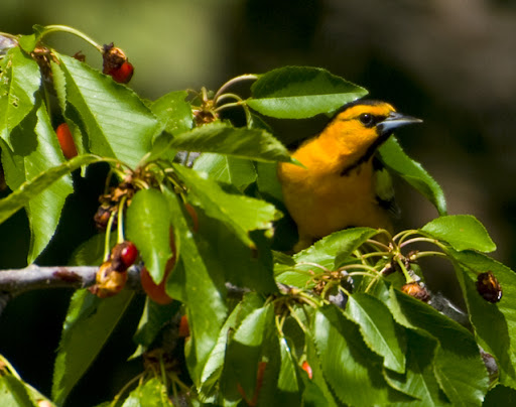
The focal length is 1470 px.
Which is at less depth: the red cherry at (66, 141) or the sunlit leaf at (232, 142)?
sunlit leaf

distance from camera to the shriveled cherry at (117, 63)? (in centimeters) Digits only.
69.4

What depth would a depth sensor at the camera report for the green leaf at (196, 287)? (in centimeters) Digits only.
54.5

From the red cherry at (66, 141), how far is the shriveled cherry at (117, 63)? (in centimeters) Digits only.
4.5

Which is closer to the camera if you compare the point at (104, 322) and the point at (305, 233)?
point at (104, 322)

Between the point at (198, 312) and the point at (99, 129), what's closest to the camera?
point at (198, 312)

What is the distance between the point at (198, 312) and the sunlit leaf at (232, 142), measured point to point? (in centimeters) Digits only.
6.5

